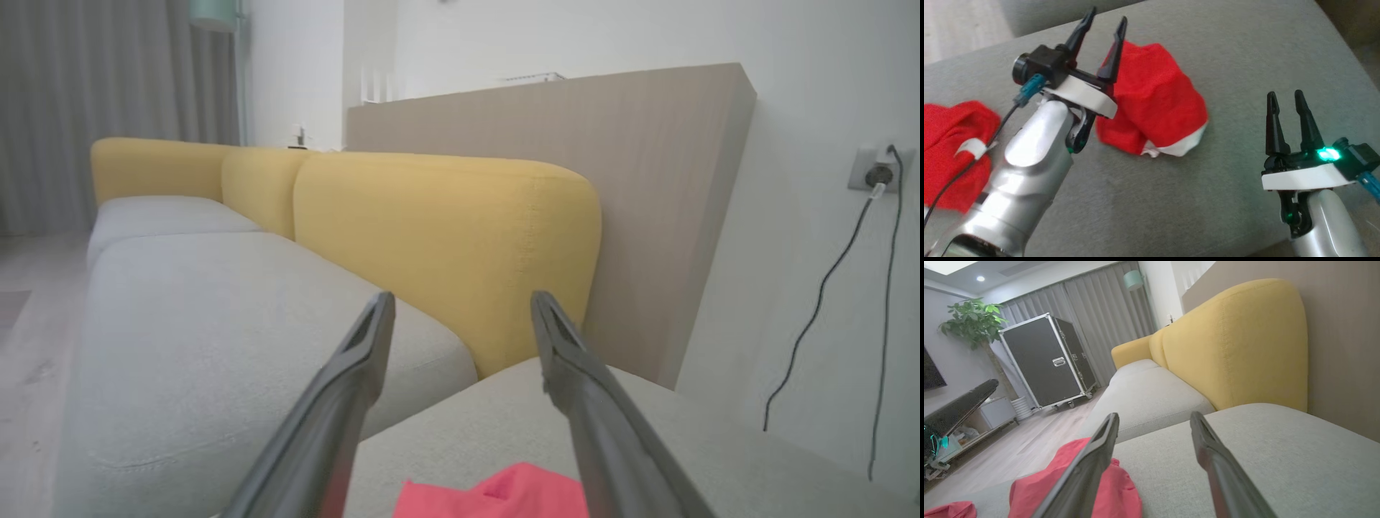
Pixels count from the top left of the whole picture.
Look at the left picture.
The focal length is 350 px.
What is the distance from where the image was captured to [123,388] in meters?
0.414

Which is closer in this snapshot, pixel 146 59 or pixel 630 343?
pixel 630 343

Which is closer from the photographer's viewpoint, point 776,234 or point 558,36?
point 776,234

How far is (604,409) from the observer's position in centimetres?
6.7

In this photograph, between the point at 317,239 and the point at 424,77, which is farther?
the point at 424,77

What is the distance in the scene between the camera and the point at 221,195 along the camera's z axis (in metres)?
2.161

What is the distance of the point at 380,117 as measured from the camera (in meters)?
1.445

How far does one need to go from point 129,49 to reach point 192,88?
423mm

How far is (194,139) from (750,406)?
11.939ft

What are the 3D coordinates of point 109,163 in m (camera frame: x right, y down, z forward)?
(-1.906, -0.614, 1.814)

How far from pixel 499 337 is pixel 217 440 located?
470mm

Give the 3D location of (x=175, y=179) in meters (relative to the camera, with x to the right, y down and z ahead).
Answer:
(-1.670, -0.571, 2.007)

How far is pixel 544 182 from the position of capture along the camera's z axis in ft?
2.147

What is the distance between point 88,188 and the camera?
7.615ft

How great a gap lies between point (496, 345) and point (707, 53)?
2.979 feet

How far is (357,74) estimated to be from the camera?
5.289 feet

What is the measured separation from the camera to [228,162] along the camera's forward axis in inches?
79.20

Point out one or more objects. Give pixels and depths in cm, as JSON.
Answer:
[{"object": "rounded mustard-yellow upholstered backrest", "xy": [446, 245], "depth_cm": 75.8}]
